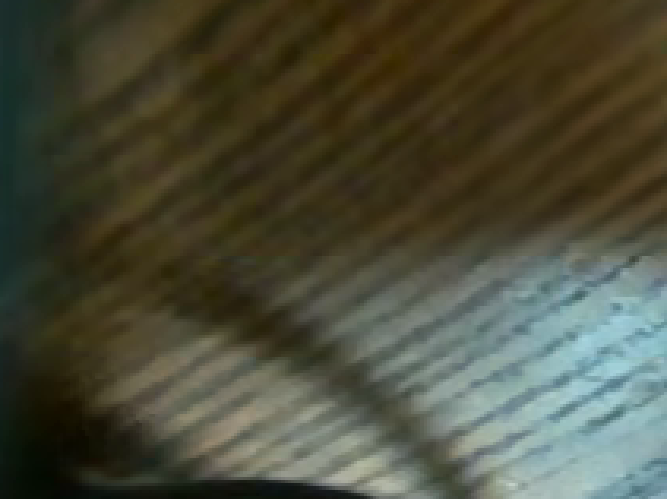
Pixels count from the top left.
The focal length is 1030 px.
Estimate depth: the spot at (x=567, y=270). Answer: About 0.076 meters.
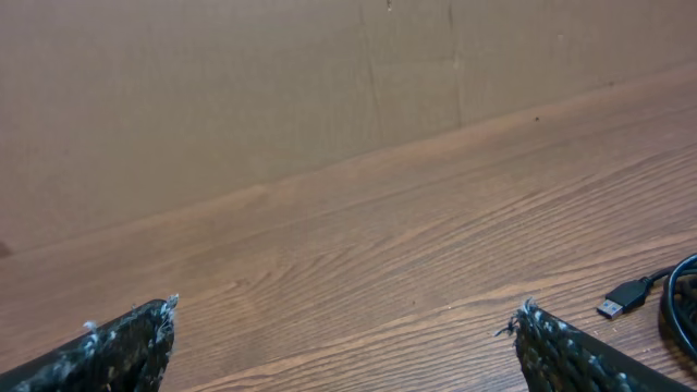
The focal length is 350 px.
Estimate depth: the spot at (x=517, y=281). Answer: About 0.312 meters.
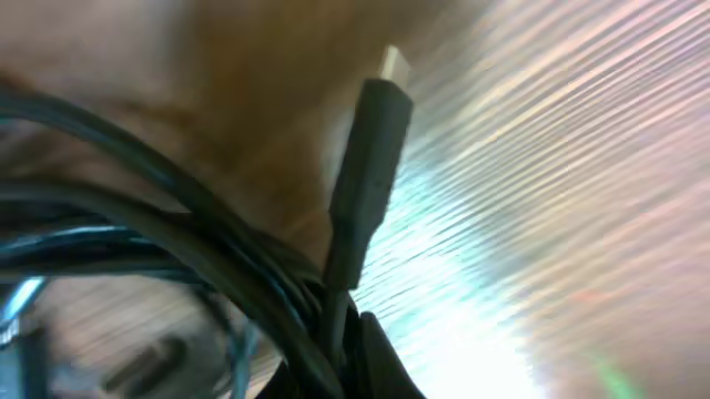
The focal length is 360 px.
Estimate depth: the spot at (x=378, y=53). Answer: About 0.083 meters.
